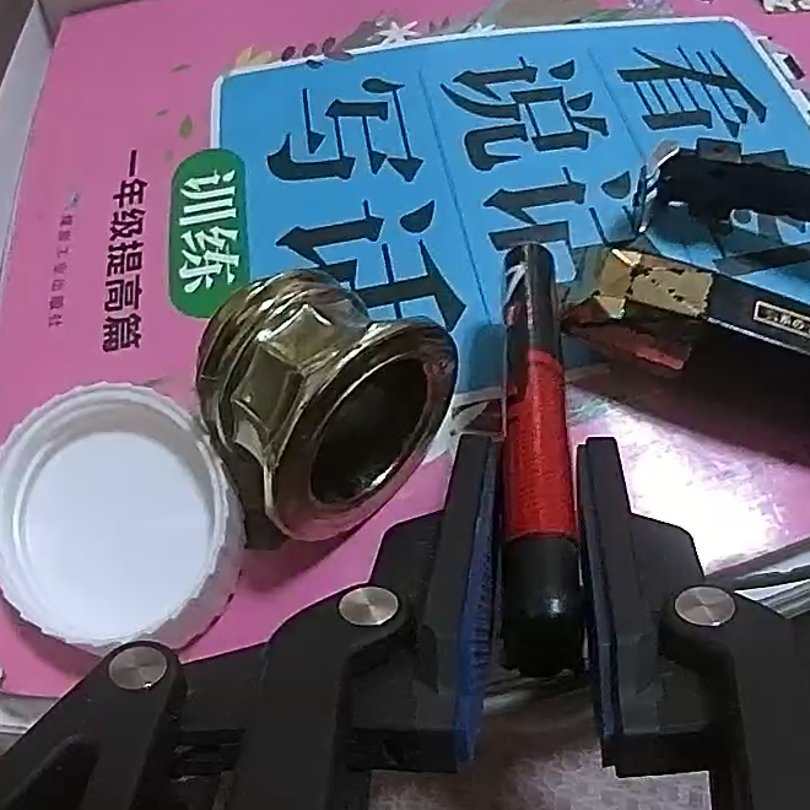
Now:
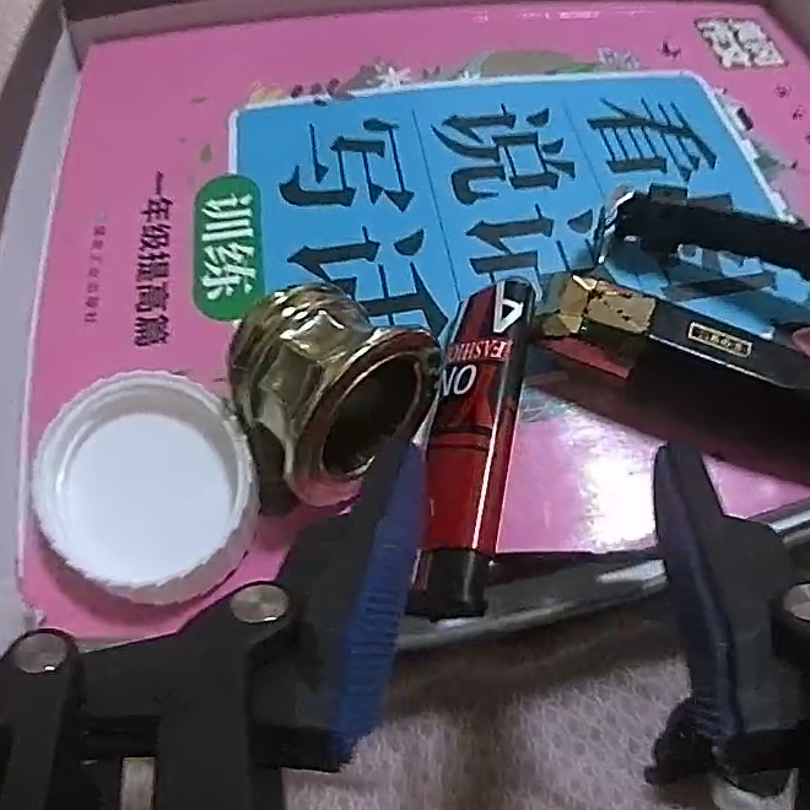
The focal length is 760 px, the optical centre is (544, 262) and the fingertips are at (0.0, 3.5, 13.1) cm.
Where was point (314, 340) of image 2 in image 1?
[294, 341]
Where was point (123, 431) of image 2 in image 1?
[87, 452]
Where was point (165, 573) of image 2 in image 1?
[137, 622]
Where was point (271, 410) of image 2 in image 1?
[246, 428]
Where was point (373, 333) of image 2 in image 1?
[369, 329]
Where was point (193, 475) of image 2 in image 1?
[167, 503]
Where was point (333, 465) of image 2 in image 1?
[326, 492]
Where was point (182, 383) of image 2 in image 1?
[149, 396]
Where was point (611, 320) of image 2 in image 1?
[661, 301]
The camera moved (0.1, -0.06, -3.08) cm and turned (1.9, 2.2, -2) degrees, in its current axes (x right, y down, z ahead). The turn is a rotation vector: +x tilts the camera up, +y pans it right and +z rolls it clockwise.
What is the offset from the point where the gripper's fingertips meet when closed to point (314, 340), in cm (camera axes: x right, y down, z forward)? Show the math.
Same point in image 1: (294, 341)
Lens distortion: small
With the camera's turn undone = (294, 341) rotated by (-1.9, -2.2, 2) degrees = (257, 358)
Shift in x = 257 - 314 = -57 px
Pixels from centre = 257 - 544 = -287 px
Depth = (focal length * move right - pixels from centre * move ahead) / shift = (760 * 0.1 - (-287) * (-3.08)) / (-57) = (76 - 883.96) / (-57) = -807.96 / (-57) = 14.2 cm
Right of the camera ~ -4.5 cm
Down from the camera ~ 1.5 cm
From the fingertips = (right, down, depth) - fingertips = (-4.5, 1.5, 14.2) - (0.0, 3.5, 13.1) = (-4.5, -2.0, 1.1) cm
Would closing now pinch that exact spot? no
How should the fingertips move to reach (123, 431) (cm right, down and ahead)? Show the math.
Same point in image 1: (87, 452)
Lens distortion: too large to triangulate
Depth by eye ~ 15.0 cm
Right of the camera ~ -9.5 cm
Down from the camera ~ 3.8 cm
From the fingertips = (right, down, depth) - fingertips = (-9.5, 3.8, 15.0) - (0.0, 3.5, 13.1) = (-9.5, 0.3, 1.9) cm
Would closing now pinch that exact spot? no
